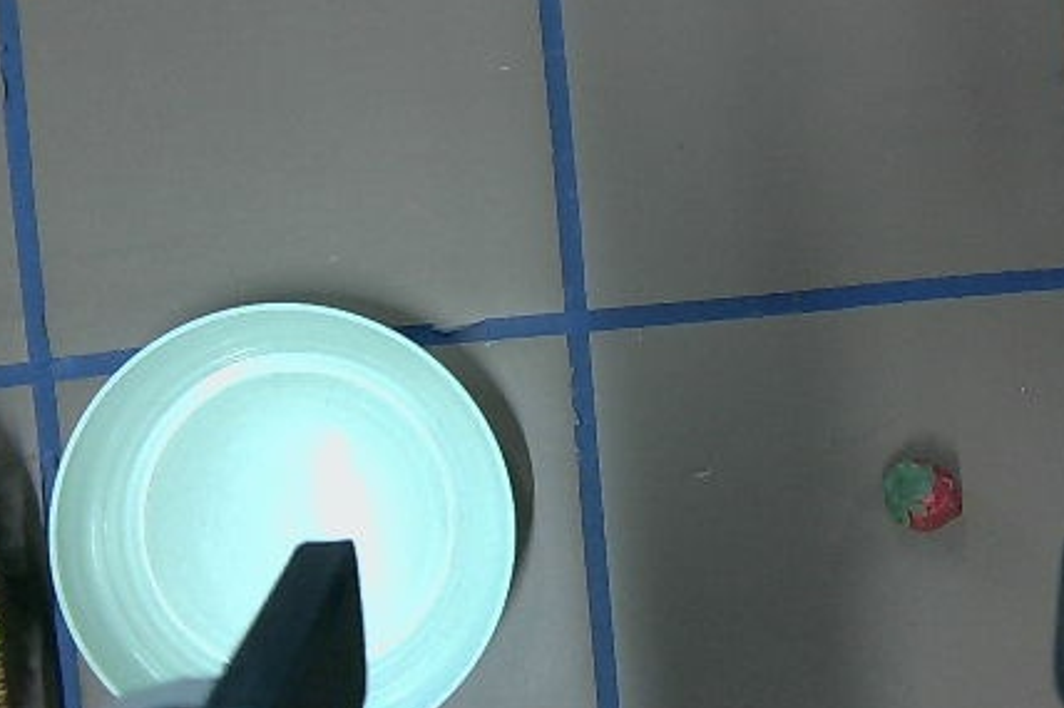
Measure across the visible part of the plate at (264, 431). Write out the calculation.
Physical size ~ 19.3 cm
Edge pixels: (63, 462), (510, 571)
Apparent size = sqrt((510 - 63)**2 + (571 - 462)**2) = 460 px
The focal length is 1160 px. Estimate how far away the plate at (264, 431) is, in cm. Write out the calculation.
Depth = focal length * physical size / apparent size = 1160 * 19.3 / 460 = 48.7 cm
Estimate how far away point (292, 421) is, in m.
0.51
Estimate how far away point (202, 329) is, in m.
0.49
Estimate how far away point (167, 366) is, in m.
0.49
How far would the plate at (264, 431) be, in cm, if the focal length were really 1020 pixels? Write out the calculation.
Depth = focal length * physical size / apparent size = 1020 * 19.3 / 460 = 42.8 cm
